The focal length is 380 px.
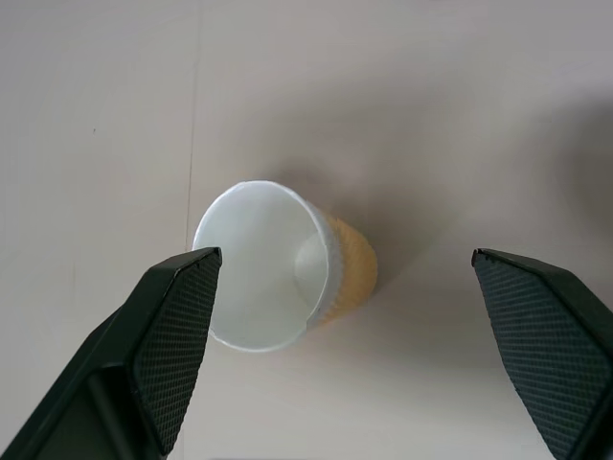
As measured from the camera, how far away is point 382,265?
0.221 metres

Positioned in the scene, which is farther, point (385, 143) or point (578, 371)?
point (385, 143)

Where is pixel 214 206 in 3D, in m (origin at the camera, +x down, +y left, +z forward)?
(-0.011, 0.041, 0.166)

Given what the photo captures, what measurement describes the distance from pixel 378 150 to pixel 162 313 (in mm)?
187

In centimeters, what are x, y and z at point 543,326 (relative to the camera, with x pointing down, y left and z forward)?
(1.9, -4.7, 7.4)

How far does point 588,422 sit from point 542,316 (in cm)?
1.9

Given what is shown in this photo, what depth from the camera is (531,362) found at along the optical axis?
0.078 meters

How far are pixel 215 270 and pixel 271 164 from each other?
0.178m

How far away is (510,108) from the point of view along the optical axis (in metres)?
0.194

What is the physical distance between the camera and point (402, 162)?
221mm

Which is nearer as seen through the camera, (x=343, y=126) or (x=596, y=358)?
(x=596, y=358)

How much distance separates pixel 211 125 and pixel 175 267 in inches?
9.74

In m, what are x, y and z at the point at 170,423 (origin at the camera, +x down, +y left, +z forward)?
(0.036, 0.026, 0.071)

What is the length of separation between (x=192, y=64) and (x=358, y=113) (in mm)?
164

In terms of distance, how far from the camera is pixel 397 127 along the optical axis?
0.224 m

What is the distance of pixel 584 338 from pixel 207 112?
296 mm

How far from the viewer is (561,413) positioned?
0.069 meters

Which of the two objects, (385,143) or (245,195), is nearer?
(245,195)

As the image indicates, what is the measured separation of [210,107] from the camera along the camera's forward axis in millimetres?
303

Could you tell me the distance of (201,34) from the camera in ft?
1.021

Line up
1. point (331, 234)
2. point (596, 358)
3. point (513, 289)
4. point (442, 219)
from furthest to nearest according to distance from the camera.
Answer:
point (442, 219) > point (331, 234) > point (513, 289) > point (596, 358)

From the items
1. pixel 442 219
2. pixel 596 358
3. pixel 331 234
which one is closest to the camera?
pixel 596 358

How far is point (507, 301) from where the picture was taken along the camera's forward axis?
8.8cm
